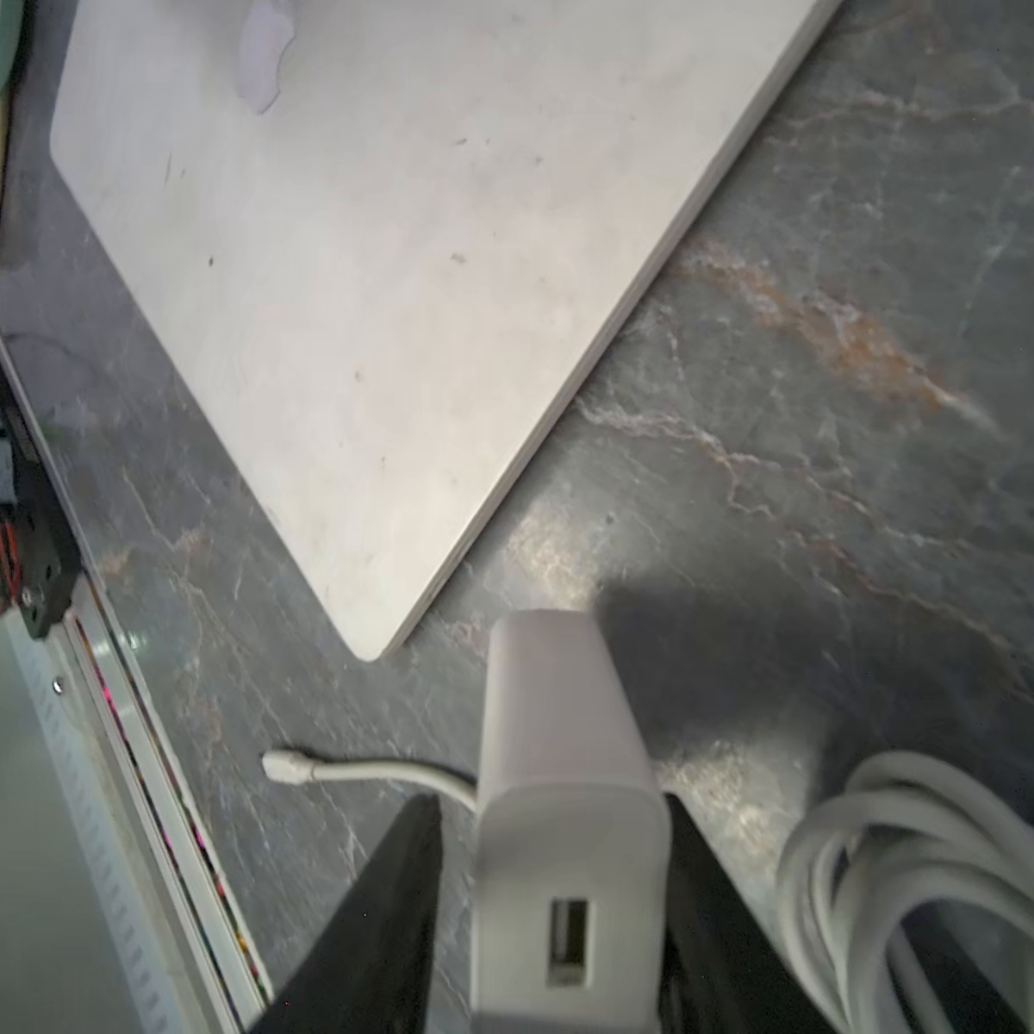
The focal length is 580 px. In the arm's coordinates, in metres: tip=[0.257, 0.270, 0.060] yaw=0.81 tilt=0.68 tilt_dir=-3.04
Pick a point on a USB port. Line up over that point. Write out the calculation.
USB port: at (568, 917)
Spot straight below the gripper: (645, 729)
Gap right in the image ≈ 0.016 m (measured in the arm's xy plane; from this camera angle, the point appears left of the landing spot)
Gap up in the image ≈ 0.005 m (measured in the arm's xy plane; from this camera angle, the point appears below the landing spot)
Image right, in the arm's axes = (cos(yaw), sin(yaw)) = (cos(0.81), sin(0.81)) = (0.689, 0.724)
Image up, in the arm's axes = (-sin(yaw), cos(yaw)) = (-0.724, 0.689)
Move = gap right × image right + gap up × image up = 0.016 × (0.689, 0.724) + 0.005 × (-0.724, 0.689) = (0.007, 0.015) m
Goal = tip + move = (0.257, 0.270) + (0.007, 0.015) = (0.264, 0.285) m
Length of the move = √(0.007² + 0.015²) = 0.017 m
Lined up before moving (within 0.02 m)? 0.017 < 0.02, so yes
